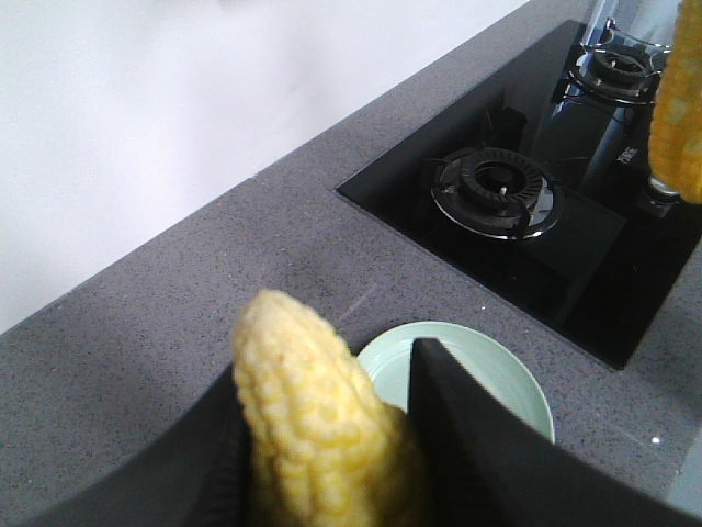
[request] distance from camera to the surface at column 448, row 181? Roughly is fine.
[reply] Approximately 74 centimeters.
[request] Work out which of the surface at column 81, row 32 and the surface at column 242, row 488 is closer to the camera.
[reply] Closer: the surface at column 242, row 488
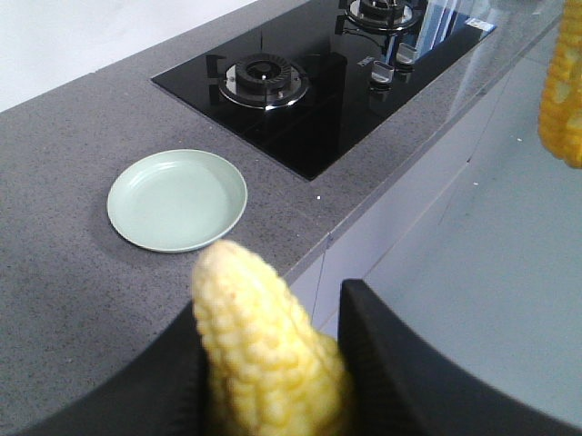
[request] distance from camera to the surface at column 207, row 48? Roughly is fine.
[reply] Approximately 98 centimeters.
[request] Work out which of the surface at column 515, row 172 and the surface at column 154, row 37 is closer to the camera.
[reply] Closer: the surface at column 154, row 37
